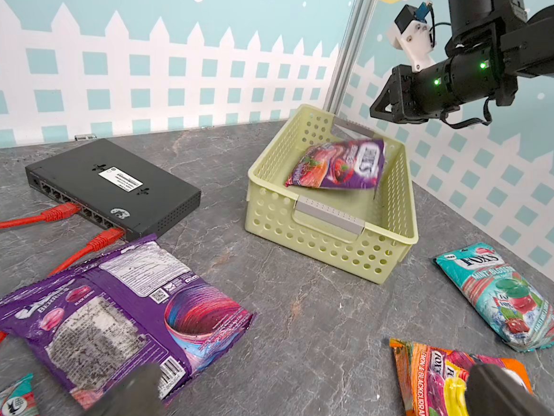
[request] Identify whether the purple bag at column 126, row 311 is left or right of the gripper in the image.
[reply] left
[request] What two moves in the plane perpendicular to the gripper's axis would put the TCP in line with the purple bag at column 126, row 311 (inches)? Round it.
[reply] left 6 inches / down 4 inches
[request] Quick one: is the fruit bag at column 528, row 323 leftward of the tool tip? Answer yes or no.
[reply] no
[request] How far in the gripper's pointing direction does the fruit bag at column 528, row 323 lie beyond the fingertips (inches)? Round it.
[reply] around 9 inches
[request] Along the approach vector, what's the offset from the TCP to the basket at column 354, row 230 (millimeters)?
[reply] around 242 millimeters
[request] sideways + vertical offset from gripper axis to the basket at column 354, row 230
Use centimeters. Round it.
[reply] right 5 centimeters / down 10 centimeters
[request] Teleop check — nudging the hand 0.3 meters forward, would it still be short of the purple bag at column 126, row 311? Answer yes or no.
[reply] no
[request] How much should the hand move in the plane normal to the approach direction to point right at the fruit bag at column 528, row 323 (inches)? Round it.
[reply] right 11 inches / down 8 inches
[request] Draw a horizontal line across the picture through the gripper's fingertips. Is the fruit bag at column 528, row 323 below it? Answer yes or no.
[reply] no
